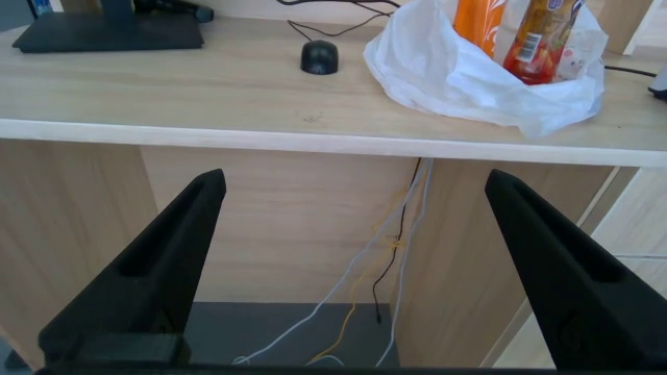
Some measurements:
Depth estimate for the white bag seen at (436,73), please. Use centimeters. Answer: 33.0 centimeters
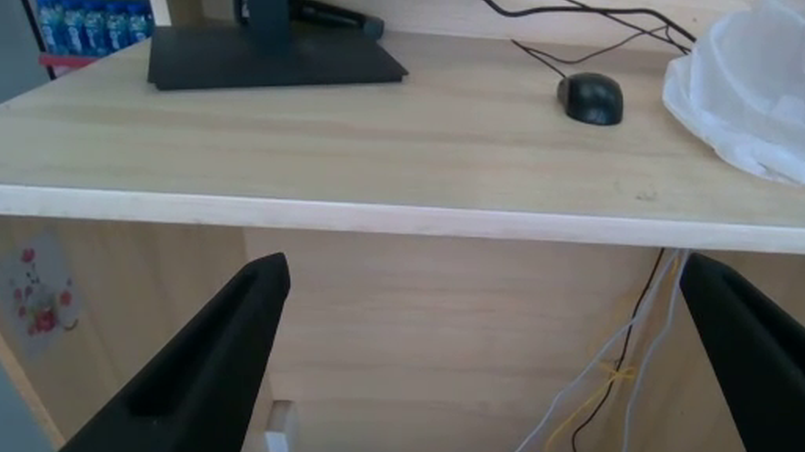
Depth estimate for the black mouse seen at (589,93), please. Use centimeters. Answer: 44.5 centimeters
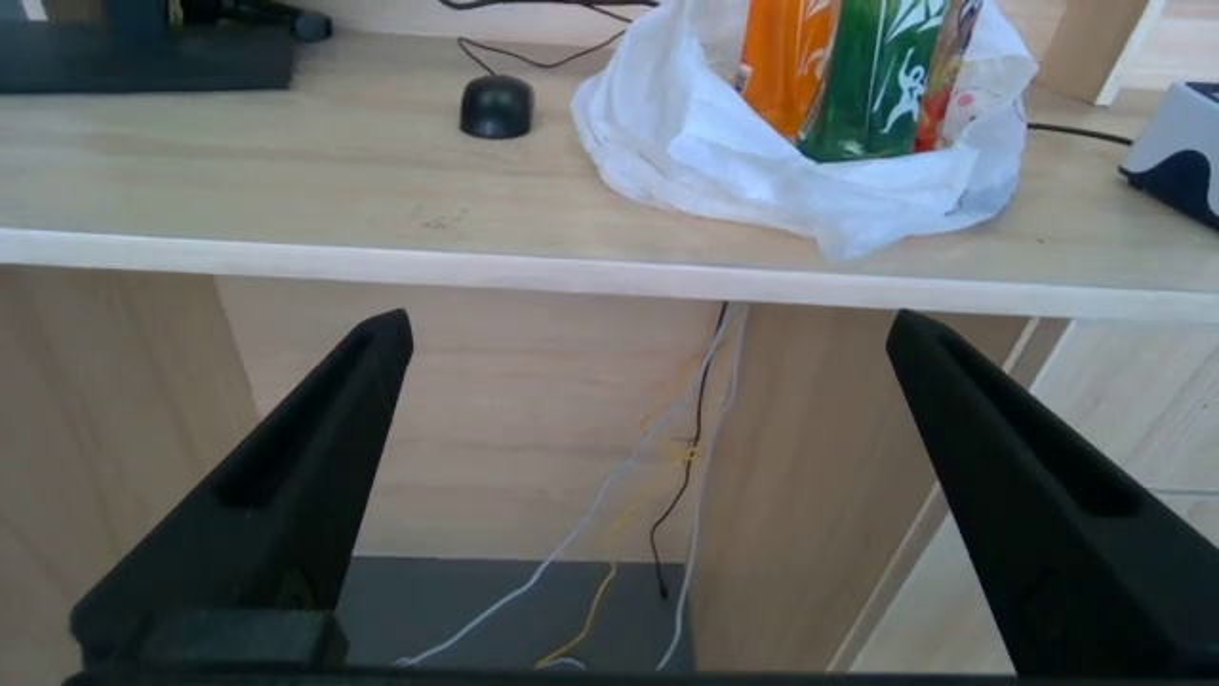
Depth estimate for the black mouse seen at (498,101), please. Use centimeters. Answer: 43.5 centimeters
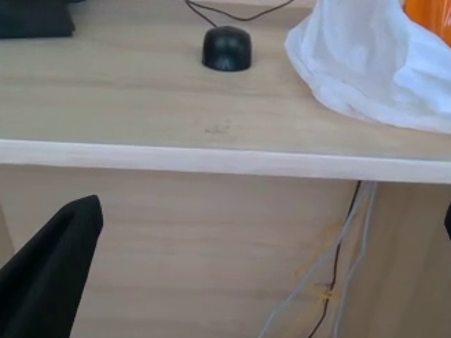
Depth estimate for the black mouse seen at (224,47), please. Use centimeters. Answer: 44.4 centimeters
